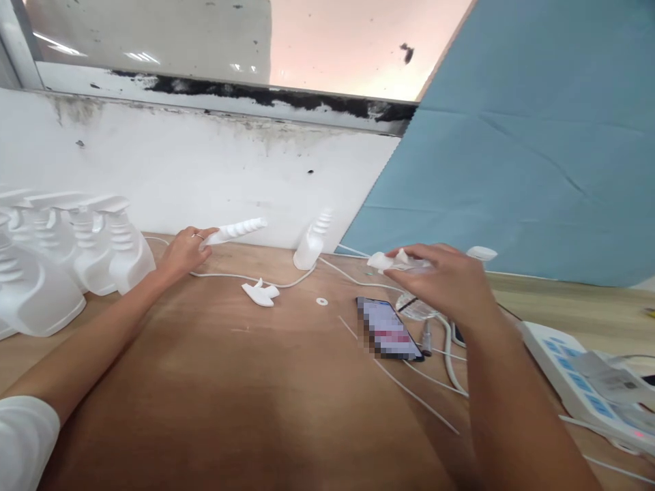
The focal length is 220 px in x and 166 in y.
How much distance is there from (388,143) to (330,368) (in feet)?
1.957

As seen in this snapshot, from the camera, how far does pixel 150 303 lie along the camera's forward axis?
255mm

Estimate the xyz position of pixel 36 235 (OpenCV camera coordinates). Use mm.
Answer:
(-453, -21, 210)

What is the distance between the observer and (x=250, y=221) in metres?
0.380

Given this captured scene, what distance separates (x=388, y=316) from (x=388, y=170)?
1.432 feet

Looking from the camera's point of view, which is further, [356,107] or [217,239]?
[356,107]

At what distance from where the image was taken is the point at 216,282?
0.443m

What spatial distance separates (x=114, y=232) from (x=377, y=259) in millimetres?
409

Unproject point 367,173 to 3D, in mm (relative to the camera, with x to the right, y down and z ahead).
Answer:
(85, -231, 593)

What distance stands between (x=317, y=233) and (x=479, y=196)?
1.284 feet

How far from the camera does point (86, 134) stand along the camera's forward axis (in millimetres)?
345

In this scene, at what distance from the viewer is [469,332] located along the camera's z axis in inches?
11.11

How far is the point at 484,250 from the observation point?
1.545ft

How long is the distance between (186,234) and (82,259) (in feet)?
0.611

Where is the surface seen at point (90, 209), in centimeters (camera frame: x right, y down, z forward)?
(-30.0, -6.4, 19.7)

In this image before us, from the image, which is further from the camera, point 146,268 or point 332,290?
point 332,290

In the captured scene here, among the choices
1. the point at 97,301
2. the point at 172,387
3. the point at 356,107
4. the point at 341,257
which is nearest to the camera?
the point at 172,387

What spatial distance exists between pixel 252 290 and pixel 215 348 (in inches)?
6.41

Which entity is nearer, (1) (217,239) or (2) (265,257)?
(1) (217,239)

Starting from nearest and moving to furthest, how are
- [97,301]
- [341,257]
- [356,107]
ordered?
[97,301]
[356,107]
[341,257]

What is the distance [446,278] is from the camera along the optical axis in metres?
0.290

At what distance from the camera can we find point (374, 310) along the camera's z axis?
51.7 centimetres

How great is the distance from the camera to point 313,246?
1.817ft
